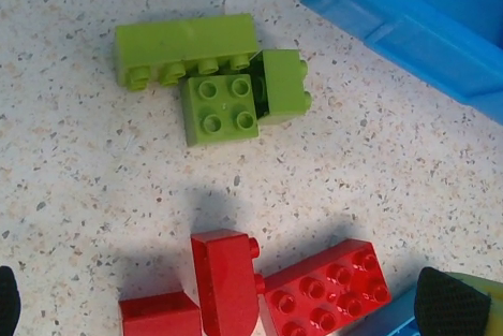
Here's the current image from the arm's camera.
Query: If this photo were rotated 90 degrees counterclockwise, would the long green brick @ column 185, row 49 end up above or below the two-by-four brick @ column 325, row 296?
Result: below
Query: Scanning upward from the bottom edge of the image, which of the green two-by-two or the two-by-four brick @ column 325, row 296 do you hit last?
Result: the green two-by-two
Query: If a scanner bar swept this photo starting at its right side, which would it pass over sooner, the two-by-four brick @ column 325, row 296 or the green two-by-two?
Result: the two-by-four brick
Query: Printing this photo line by line beginning at the top, would the long green brick @ column 185, row 49 start printing later than the green two-by-two?
Result: no
